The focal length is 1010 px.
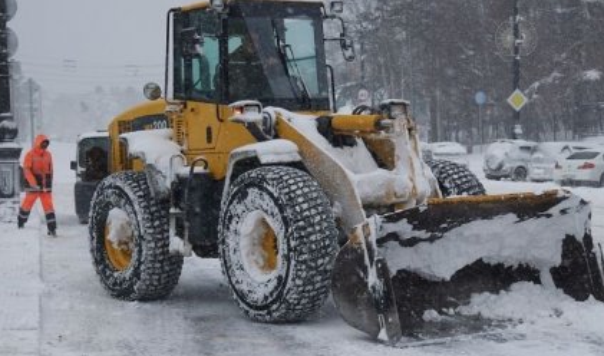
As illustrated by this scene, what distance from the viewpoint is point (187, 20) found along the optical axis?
9.43 meters

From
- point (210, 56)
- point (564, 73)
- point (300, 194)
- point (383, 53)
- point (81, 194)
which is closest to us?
point (300, 194)

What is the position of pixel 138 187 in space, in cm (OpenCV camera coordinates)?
(-152, 9, 948)

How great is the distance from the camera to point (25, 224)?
58.0ft

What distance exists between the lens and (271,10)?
9183 mm

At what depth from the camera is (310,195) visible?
24.8 ft

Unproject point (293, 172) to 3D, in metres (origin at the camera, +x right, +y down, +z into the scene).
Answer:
(-0.06, -0.04, 7.76)

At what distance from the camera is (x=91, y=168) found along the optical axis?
44.4 feet

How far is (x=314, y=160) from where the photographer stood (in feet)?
26.7

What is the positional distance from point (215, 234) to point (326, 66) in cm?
187

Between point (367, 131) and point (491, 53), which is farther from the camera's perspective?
point (491, 53)

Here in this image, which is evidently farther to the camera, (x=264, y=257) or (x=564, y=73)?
(x=564, y=73)

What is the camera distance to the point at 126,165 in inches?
420

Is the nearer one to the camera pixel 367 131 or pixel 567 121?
pixel 367 131

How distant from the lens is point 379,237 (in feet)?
23.2

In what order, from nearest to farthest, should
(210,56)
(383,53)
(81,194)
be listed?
(210,56), (81,194), (383,53)

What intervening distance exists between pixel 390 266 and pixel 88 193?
37.8 feet

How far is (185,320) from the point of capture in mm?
8467

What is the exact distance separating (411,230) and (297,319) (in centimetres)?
124

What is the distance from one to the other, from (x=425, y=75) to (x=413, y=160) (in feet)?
192

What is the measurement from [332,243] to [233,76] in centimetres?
221

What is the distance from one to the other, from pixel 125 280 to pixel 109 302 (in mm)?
277

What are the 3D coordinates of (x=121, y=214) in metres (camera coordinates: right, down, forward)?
(-1.75, 0.36, 9.87)
